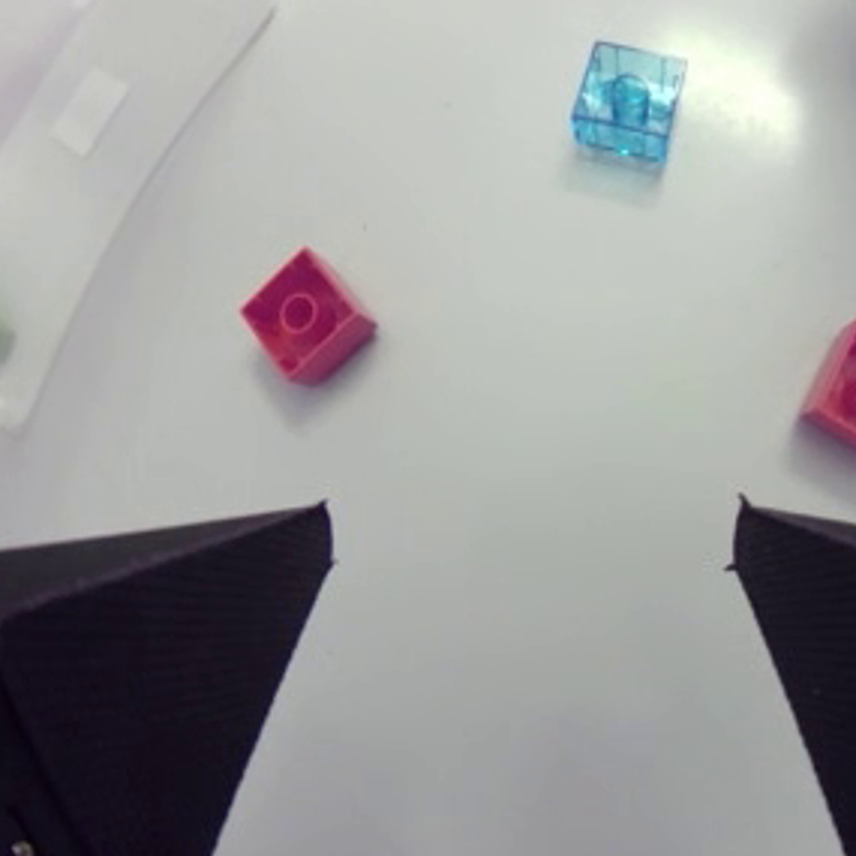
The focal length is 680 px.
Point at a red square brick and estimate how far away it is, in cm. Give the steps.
Position in the image: (310, 316)
Edges: (267, 281), (345, 365)
Apparent size = sqrt((345 - 267)^2 + (365 - 281)^2) = 115 px
Physical size ≈ 3.8 cm
Depth = focal length * physical size / apparent size = 680 * 3.8 / 115 = 22.5 cm
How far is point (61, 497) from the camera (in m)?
0.23
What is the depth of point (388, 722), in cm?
20.3
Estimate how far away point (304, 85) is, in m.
0.25
